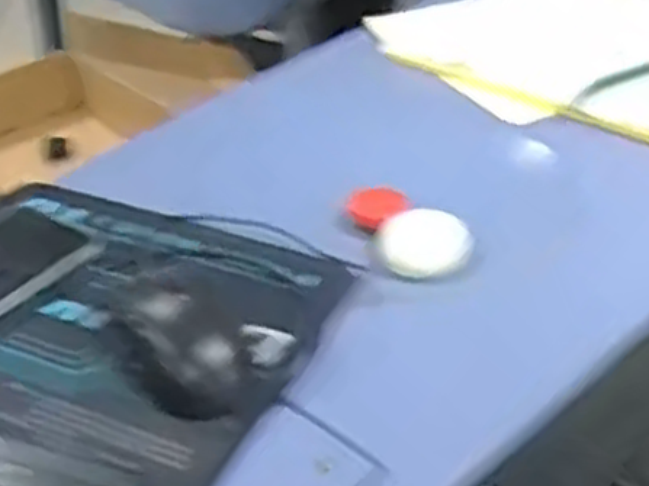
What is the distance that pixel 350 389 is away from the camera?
0.550m

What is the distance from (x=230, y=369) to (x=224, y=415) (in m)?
0.028

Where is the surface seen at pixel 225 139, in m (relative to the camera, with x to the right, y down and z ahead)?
(-0.081, -0.084, 0.854)

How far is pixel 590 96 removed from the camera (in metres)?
0.779

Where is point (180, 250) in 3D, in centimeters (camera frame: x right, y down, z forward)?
(-8.5, 0.4, 62.2)

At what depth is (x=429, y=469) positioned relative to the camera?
0.507m

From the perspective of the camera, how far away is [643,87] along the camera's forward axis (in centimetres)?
79.0

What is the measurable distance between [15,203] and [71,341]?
14.7 cm

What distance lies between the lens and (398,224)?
2.247 ft

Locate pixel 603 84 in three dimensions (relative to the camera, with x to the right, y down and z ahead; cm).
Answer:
(19.9, -11.7, 79.9)

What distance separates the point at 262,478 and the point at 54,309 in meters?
0.169

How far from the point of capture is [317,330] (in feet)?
1.910

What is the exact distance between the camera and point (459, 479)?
50.3 cm

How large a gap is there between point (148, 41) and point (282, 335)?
905mm

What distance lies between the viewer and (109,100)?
137.3cm

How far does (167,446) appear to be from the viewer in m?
0.497

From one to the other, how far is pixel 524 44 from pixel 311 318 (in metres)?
0.378

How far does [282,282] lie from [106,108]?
2.718 feet
